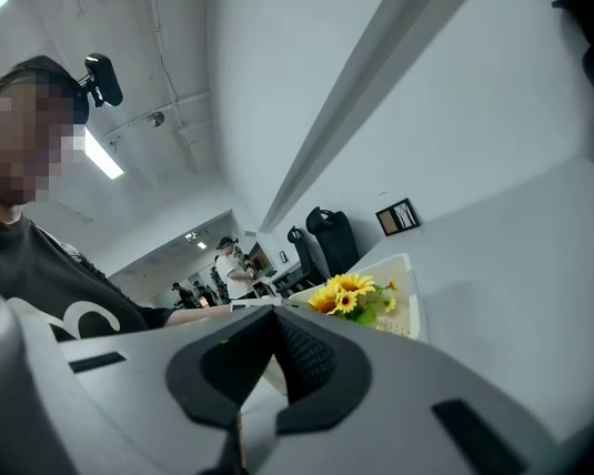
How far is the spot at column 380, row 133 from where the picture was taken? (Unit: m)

About 0.645 metres.

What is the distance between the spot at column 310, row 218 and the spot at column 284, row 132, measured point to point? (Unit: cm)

It comes to 59.8 centimetres.

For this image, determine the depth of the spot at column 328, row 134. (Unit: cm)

Estimated at 85.6 centimetres.

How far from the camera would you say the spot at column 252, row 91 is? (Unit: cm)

The spot at column 252, row 91 sits about 89.8 centimetres away.

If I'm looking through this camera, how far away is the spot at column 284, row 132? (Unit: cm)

92.9 centimetres or so.

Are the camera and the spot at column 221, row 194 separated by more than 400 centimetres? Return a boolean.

False

